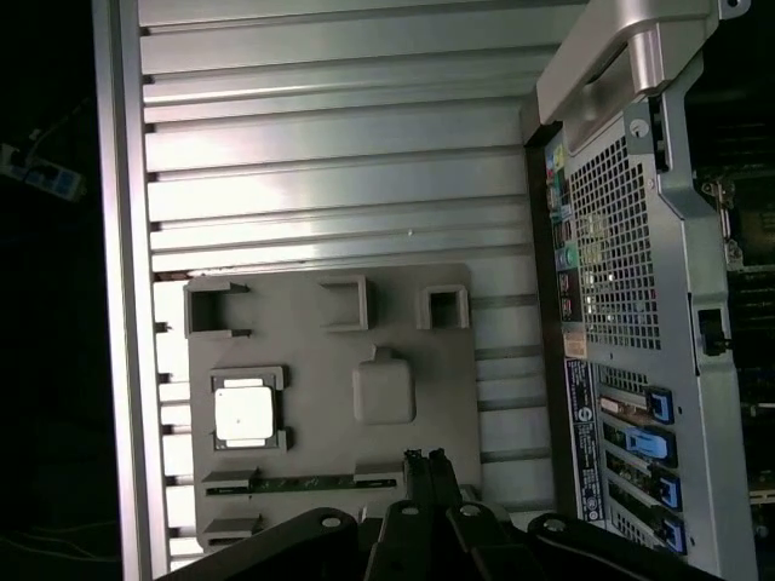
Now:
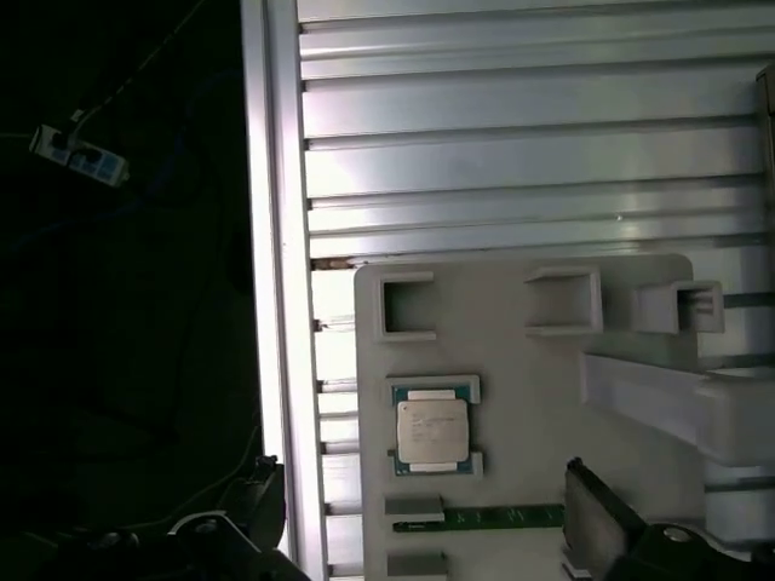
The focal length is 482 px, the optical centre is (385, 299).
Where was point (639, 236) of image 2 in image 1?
[429, 248]
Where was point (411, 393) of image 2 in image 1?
[226, 382]
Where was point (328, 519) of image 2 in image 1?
[169, 489]
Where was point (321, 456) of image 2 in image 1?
[162, 437]
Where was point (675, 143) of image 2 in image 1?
[455, 170]
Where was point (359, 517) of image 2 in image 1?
[192, 487]
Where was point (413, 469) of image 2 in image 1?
[229, 444]
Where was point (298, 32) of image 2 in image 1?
[143, 82]
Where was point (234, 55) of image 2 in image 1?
hidden
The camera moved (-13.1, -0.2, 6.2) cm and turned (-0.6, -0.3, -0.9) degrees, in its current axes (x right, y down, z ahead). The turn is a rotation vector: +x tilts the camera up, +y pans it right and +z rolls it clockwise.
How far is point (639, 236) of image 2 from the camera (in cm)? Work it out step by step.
Match in image 1: (429, 248)
Lens distortion: small
Corrected for the turn = (429, 248) rotated by (0.6, 0.3, 0.9) degrees = (432, 244)
Shift in x = 432 - 639 = -207 px
Pixels from centre = 432 - 385 = 47 px
Depth = (focal length * move right - pixels from centre * move ahead) / shift = (482 * (-13.1) - 47 * 6.2) / (-207) = (-6314.2 - 291.4) / (-207) = -6605.6 / (-207) = 31.9 cm
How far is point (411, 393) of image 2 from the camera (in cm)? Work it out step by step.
Match in image 1: (226, 382)
Lens distortion: small
Corrected for the turn = (226, 382) rotated by (0.6, 0.3, 0.9) degrees = (228, 374)
Shift in x = 228 - 411 = -183 px
Pixels from centre = 228 - 385 = -157 px
Depth = (focal length * move right - pixels from centre * move ahead) / shift = (482 * (-13.1) - (-157) * 6.2) / (-183) = (-6314.2 - (-973.4)) / (-183) = -5340.8 / (-183) = 29.2 cm
